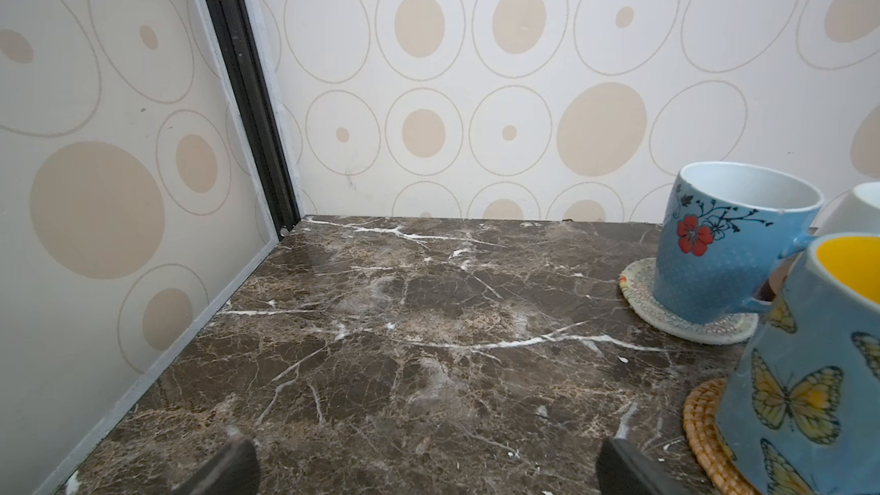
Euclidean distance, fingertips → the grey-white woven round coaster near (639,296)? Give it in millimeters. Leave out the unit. 291
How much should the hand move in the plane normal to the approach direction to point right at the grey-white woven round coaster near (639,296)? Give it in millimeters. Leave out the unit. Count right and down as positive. 194, 78
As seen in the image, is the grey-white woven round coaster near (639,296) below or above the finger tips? above
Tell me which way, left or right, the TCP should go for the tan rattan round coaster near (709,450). right
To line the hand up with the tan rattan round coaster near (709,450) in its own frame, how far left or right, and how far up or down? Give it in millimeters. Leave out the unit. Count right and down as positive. 168, 97
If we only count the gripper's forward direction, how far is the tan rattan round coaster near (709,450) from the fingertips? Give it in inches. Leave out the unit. 2.9
